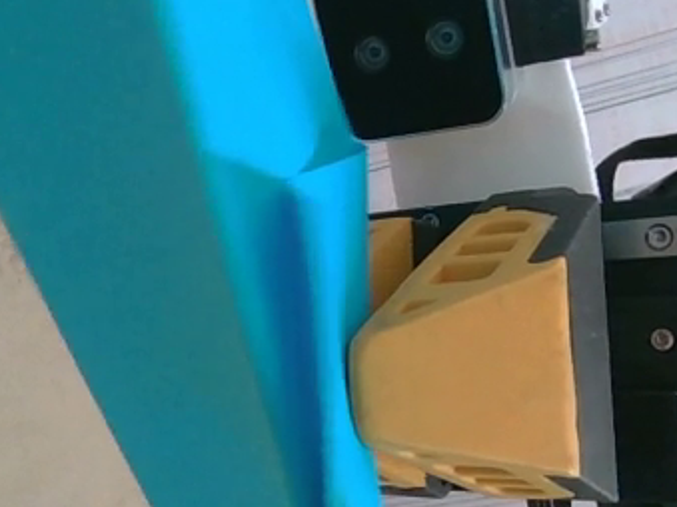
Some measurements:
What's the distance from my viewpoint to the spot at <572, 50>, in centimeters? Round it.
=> 17 cm.
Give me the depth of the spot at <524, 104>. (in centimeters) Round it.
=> 18 cm.
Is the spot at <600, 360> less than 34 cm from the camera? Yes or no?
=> Yes.
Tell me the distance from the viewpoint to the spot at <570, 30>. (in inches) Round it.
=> 7 in.
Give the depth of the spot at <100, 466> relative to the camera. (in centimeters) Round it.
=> 43 cm.
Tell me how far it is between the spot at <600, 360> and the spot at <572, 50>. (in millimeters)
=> 73 mm.
